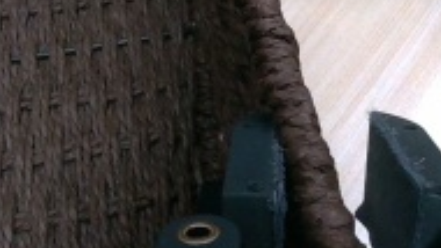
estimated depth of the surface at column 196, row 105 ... 210 mm
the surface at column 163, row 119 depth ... 208 mm
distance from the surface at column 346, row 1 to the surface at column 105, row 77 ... 135 mm
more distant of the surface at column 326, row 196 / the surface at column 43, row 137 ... the surface at column 43, row 137
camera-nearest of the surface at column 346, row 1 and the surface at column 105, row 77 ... the surface at column 105, row 77
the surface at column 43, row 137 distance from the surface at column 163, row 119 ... 46 mm
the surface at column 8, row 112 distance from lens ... 208 mm
